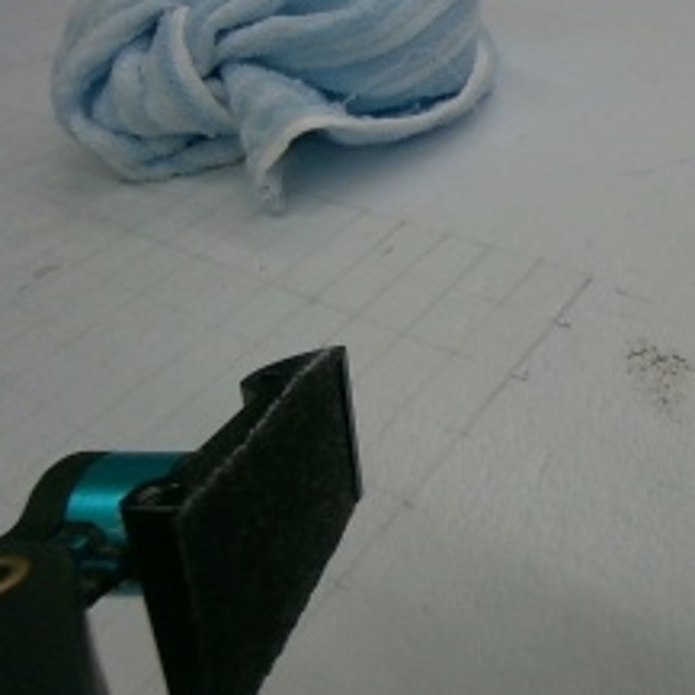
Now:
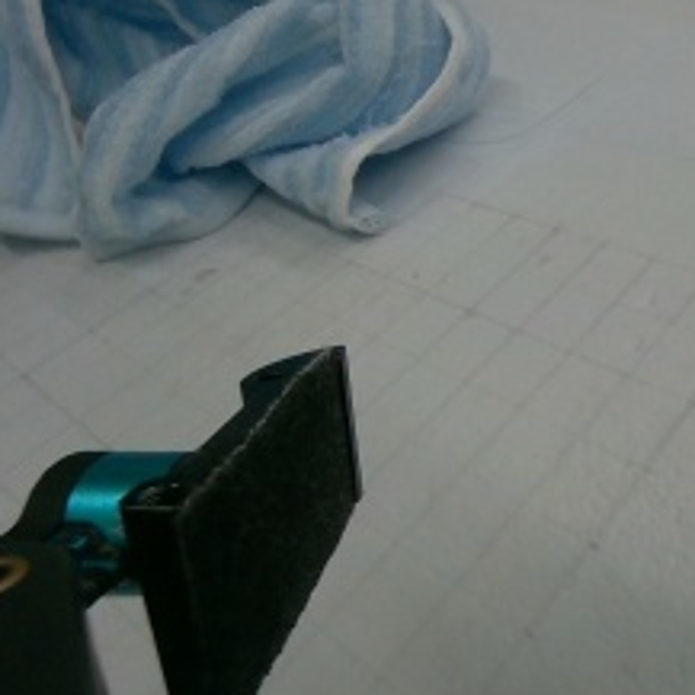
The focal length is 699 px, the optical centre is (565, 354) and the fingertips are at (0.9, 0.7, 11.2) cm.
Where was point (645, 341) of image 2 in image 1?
[474, 321]
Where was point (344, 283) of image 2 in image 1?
[189, 276]
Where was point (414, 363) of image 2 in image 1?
[253, 348]
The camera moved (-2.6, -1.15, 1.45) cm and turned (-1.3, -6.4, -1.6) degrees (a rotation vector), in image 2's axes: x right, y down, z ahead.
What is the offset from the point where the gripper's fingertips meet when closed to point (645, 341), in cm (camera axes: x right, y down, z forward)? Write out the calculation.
In image 1: (474, 321)
Lens distortion: small
Without the rotation = (474, 321) rotated by (1.3, 6.4, 1.6) degrees = (554, 304)
Shift in x = 554 - 645 = -91 px
Pixels from centre = 554 - 565 = -11 px
Depth = (focal length · move right - pixels from centre · move ahead) / shift = (699 · (-2.6) - (-11) · 1.45) / (-91) = (-1817.4 - (-15.95)) / (-91) = -1801.45 / (-91) = 19.8 cm
Right of the camera = (x - centre x) · depth / focal length = (645 - 565) · 19.8 / 699 = 2.3 cm
Down from the camera = (y - centre y) · depth / focal length = (341 - 354) · 19.8 / 699 = -0.4 cm
Offset = (right, down, depth) - fingertips = (2.3, -0.4, 19.8) - (0.9, 0.7, 11.2) = (1.4, -1.1, 8.6) cm
Is that point where the fingertips would close? no
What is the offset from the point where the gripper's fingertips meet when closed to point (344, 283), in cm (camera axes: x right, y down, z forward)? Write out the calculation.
In image 1: (189, 276)
Lens distortion: small
Without the rotation = (189, 276) rotated by (1.3, 6.4, 1.6) degrees = (286, 255)
Shift in x = 286 - 344 = -58 px
Pixels from centre = 286 - 565 = -279 px
Depth = (focal length · move right - pixels from centre · move ahead) / shift = (699 · (-2.6) - (-279) · 1.45) / (-58) = (-1817.4 - (-404.55)) / (-58) = -1412.85 / (-58) = 24.4 cm
Right of the camera = (x - centre x) · depth / focal length = (344 - 565) · 24.4 / 699 = -7.7 cm
Down from the camera = (y - centre y) · depth / focal length = (283 - 354) · 24.4 / 699 = -2.5 cm
Offset = (right, down, depth) - fingertips = (-7.7, -2.5, 24.4) - (0.9, 0.7, 11.2) = (-8.6, -3.2, 13.2) cm
Is that point where the fingertips would close? no
